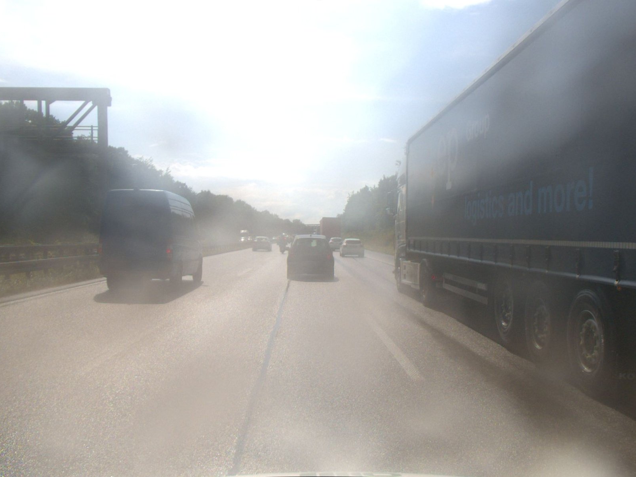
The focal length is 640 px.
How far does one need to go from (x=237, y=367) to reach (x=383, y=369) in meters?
1.76

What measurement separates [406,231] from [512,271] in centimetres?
858

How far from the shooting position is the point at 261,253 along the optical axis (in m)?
66.0

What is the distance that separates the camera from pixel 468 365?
7862mm

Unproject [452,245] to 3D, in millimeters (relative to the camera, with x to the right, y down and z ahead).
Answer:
(2573, 122, 12294)

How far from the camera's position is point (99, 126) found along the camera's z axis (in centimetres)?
2951

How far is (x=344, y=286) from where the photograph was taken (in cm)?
2034

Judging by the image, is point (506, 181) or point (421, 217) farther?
point (421, 217)

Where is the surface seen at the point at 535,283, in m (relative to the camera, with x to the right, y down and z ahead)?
(2.74, 0.54, 8.08)

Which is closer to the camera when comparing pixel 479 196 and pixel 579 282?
pixel 579 282

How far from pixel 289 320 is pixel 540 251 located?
18.5 ft

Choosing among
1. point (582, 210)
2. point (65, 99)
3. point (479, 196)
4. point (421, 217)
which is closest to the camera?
point (582, 210)

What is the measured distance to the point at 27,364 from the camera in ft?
24.8

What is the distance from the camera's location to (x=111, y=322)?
11.4 metres

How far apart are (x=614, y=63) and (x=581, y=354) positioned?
9.31 feet

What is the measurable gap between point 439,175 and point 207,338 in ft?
20.5

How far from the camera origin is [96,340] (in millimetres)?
9273

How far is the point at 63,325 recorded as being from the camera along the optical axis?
11.1 m

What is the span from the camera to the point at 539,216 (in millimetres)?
7696

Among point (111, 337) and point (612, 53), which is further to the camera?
point (111, 337)

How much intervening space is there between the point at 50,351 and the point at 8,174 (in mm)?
74630

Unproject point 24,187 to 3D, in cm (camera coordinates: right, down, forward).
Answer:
(-3604, -603, 7865)

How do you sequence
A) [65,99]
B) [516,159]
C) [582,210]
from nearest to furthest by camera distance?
[582,210] → [516,159] → [65,99]
